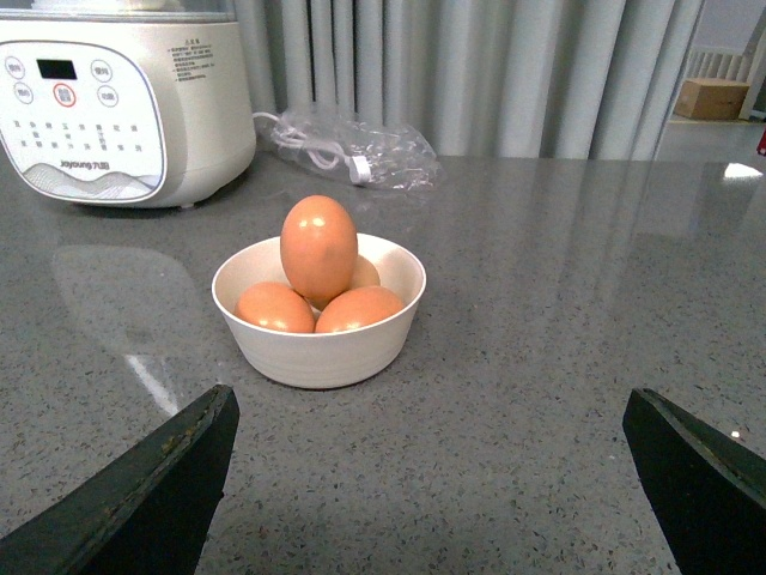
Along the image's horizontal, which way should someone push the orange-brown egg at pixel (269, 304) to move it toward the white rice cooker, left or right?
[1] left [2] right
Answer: [1] left
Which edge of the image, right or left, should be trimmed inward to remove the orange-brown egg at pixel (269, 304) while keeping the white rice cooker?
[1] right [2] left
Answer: [1] right
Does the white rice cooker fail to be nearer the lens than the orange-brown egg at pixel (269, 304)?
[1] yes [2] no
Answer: [1] yes
